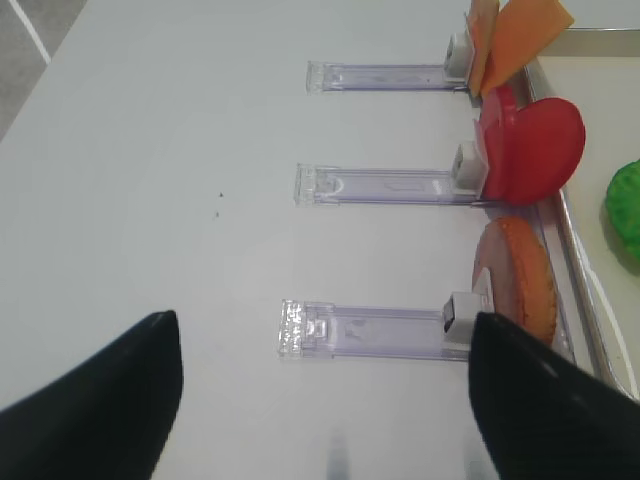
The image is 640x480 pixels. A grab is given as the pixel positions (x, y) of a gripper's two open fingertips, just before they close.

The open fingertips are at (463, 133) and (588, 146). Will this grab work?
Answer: Yes

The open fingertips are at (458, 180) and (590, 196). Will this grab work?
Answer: No

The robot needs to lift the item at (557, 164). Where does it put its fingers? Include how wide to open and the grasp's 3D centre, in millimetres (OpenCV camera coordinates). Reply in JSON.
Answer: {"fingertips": [[466, 124], [594, 160]], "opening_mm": 90, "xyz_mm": [150, -54, 356]}

